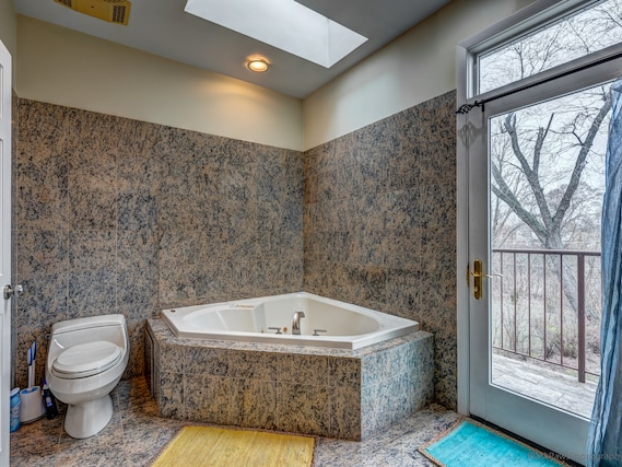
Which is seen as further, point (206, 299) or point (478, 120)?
point (206, 299)

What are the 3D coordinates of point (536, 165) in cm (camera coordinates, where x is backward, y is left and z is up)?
(-184, -127, 38)

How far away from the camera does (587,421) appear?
5.25 ft

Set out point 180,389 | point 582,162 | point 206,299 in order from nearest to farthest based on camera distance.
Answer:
1. point 582,162
2. point 180,389
3. point 206,299

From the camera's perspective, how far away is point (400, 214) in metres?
2.53

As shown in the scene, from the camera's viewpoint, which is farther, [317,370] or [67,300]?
[67,300]

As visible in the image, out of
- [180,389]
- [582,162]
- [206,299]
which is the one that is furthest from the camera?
[206,299]

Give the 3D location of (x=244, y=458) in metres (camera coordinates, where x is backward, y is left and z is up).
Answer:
(-1.66, 0.35, -1.18)

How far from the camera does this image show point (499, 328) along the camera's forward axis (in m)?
2.00

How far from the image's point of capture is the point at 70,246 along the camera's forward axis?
2.31 metres

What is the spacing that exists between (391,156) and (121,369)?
2439 millimetres

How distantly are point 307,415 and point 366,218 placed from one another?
63.1 inches

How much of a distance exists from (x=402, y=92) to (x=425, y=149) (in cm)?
52

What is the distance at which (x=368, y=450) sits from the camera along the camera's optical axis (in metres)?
1.76

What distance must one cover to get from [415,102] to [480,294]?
1438mm

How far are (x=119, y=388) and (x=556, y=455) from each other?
2.81m

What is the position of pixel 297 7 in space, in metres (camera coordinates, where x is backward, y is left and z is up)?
(-2.66, 0.11, 1.89)

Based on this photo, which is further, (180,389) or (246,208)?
(246,208)

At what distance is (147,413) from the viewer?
2051 millimetres

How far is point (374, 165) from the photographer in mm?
2736

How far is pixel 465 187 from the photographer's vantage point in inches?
83.2

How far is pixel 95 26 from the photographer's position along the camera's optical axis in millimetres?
2293

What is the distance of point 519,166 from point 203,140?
2460 millimetres
